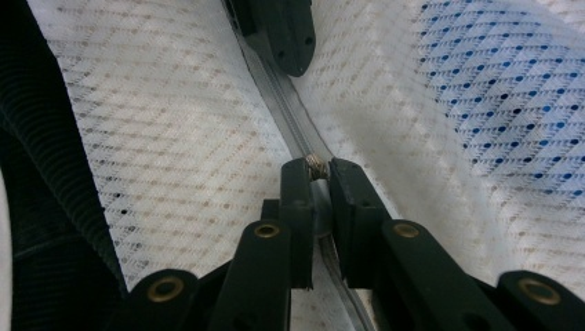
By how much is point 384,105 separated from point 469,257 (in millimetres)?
66

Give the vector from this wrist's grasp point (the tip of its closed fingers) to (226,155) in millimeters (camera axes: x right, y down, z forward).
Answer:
(-33, -12, 2)

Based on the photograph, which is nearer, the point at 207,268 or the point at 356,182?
the point at 356,182

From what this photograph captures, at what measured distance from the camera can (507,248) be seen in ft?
0.352

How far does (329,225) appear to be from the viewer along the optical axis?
0.090 m

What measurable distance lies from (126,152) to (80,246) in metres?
0.058

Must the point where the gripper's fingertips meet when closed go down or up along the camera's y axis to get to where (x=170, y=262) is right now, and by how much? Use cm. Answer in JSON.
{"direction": "down", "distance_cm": 2.6}

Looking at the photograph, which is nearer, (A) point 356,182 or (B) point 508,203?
(A) point 356,182

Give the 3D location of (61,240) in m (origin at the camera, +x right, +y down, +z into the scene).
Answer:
(-0.101, 0.033, 0.130)

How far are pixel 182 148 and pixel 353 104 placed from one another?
0.223 feet

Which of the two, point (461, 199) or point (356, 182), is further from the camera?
point (461, 199)

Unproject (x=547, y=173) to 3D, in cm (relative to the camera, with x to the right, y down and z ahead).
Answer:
(8.7, 0.2, 10.1)

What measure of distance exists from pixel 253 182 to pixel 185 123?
36 mm

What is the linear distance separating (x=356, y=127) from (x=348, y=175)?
3.6 cm

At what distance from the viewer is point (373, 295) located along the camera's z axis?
0.243 feet

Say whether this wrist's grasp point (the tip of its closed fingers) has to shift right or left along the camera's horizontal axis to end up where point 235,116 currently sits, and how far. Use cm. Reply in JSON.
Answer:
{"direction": "left", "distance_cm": 3.1}

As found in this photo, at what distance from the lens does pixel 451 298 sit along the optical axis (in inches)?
1.98

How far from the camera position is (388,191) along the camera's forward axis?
0.107 meters

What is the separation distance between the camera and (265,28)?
0.335 feet

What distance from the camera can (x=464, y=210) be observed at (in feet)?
0.366

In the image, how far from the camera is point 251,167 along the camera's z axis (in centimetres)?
10.7

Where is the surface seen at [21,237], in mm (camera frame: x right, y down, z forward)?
(-114, 30, 125)

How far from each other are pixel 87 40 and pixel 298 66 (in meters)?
0.081

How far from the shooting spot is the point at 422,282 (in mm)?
54

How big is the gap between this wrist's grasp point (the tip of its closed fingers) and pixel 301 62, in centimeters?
4.8
